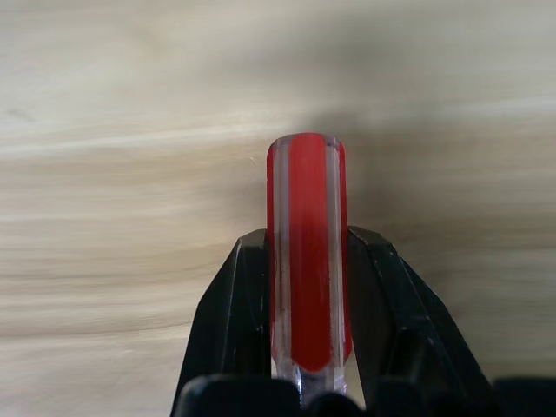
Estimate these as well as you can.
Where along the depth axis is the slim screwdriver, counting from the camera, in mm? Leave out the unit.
92
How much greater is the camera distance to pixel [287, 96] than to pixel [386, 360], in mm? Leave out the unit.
82
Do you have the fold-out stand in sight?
No
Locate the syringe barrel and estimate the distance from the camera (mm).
Not visible
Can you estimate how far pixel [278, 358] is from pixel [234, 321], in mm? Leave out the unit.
35
